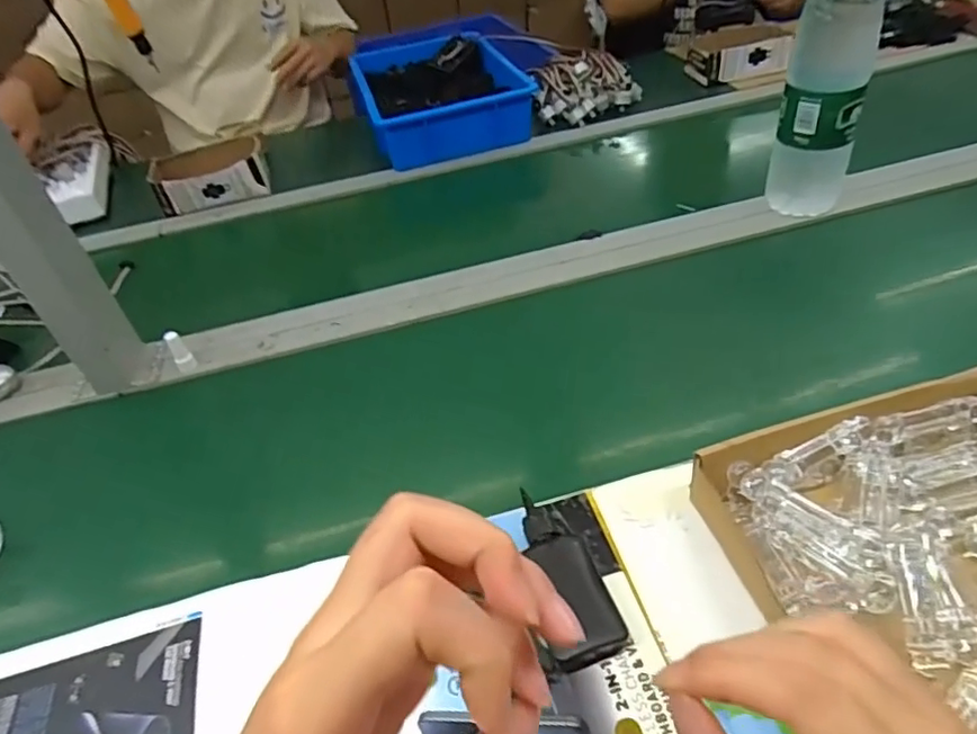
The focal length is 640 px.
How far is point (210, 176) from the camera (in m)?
1.061
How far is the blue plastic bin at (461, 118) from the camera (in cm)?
120.5
